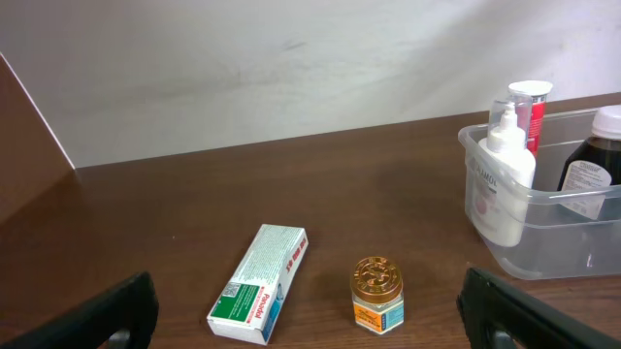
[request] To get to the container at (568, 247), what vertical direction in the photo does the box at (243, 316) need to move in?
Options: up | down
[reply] up
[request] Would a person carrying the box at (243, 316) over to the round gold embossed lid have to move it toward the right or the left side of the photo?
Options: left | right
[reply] right
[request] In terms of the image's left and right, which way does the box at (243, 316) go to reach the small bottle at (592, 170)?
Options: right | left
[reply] right
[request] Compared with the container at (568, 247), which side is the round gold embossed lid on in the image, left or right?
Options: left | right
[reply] left
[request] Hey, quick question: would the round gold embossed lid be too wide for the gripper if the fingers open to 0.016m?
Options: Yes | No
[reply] Yes
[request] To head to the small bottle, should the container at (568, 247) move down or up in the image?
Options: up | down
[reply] up
